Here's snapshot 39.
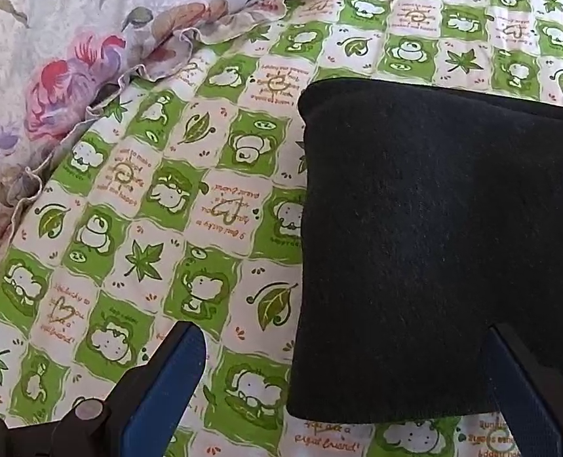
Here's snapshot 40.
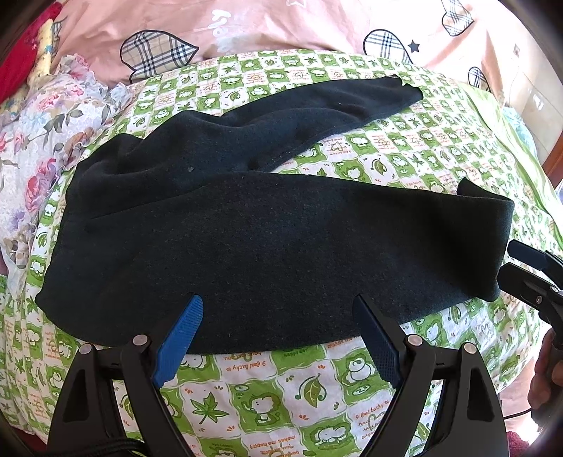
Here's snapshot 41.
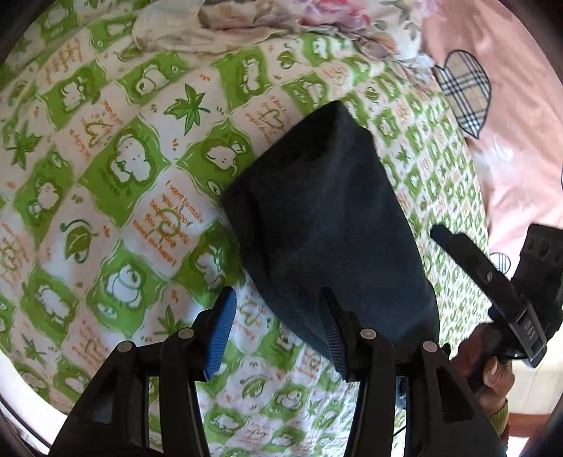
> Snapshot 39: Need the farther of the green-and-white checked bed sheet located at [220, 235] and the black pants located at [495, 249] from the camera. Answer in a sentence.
The green-and-white checked bed sheet is more distant.
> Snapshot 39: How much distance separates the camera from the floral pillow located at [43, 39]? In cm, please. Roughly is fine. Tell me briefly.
24 cm or so.
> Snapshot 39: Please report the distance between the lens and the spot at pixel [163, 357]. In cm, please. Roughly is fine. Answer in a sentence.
The camera is 10 cm from the spot at pixel [163, 357].
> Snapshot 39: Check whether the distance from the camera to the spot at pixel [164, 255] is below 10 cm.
Nope.
